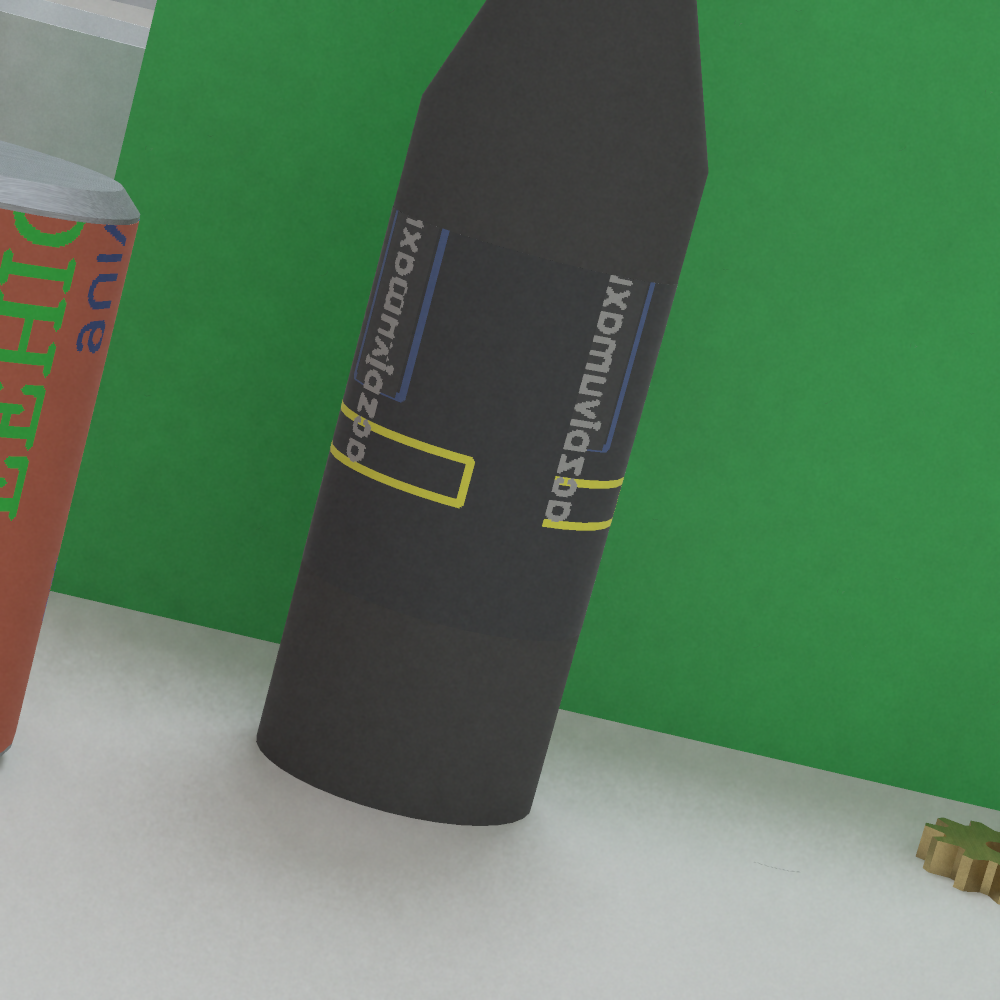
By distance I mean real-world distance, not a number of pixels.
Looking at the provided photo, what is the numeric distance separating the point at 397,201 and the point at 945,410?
17.4cm

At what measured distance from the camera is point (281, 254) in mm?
618

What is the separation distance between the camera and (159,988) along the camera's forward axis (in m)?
0.412

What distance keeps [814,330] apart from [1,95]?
0.383m

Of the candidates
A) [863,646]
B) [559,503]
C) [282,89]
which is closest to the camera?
[559,503]

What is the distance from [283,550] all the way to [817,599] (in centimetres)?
13.1

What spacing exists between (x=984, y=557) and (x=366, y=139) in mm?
183

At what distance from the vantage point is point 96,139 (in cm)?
91.9

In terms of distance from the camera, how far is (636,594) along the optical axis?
2.112 feet

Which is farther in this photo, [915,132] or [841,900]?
[915,132]

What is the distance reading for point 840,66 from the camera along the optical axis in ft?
2.042

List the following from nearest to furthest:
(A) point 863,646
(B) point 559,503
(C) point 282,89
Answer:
(B) point 559,503
(C) point 282,89
(A) point 863,646

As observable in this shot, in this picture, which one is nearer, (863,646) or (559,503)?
(559,503)

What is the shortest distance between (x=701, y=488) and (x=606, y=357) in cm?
12.6

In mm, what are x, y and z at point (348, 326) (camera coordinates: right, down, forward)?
(-36, -41, 623)

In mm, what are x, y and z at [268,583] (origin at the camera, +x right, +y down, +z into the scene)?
(-55, 20, 634)

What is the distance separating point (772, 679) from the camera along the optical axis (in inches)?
25.66

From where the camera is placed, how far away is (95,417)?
2.040 feet

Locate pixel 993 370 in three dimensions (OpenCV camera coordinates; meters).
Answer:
(0.119, -0.031, 0.641)

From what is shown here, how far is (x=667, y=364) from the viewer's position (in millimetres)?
633

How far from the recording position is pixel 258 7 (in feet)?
1.989

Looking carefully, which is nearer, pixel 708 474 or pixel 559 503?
pixel 559 503

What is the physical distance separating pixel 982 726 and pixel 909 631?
3.2 centimetres
